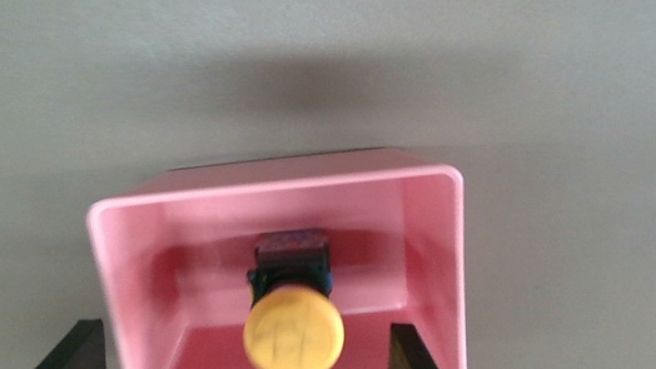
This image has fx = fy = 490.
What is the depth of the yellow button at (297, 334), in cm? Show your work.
Physical span ≈ 3.9 cm
Opposite edges: (243, 334), (343, 334)
Apparent span = 343 - 243 = 100 px
Depth = focal length × physical span / apparent span = 490 × 3.9 / 100 = 19.1 cm
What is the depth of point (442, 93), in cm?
24.8
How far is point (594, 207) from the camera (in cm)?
26.2
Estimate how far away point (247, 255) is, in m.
0.267
